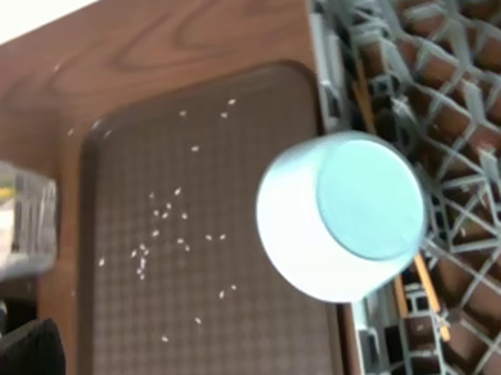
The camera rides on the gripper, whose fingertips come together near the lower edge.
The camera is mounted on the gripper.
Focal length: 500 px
(1) how far to the white cup located at (x=340, y=195) from the fingertips
Use mm.
Solution: 218
